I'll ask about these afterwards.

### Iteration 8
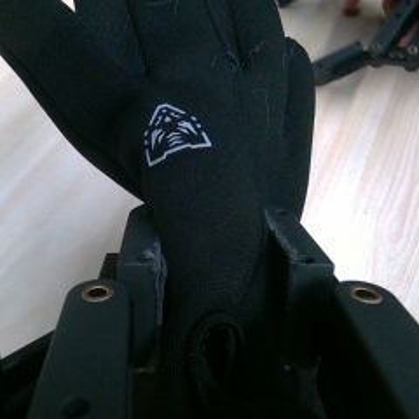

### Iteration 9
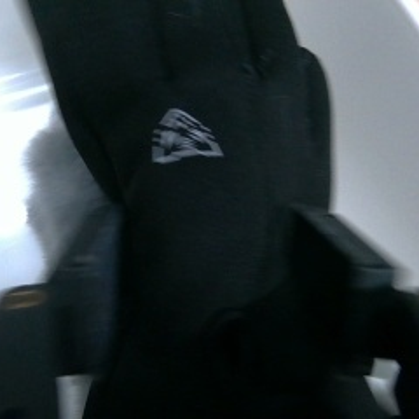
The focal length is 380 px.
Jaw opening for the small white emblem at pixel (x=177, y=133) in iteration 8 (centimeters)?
1.5 cm
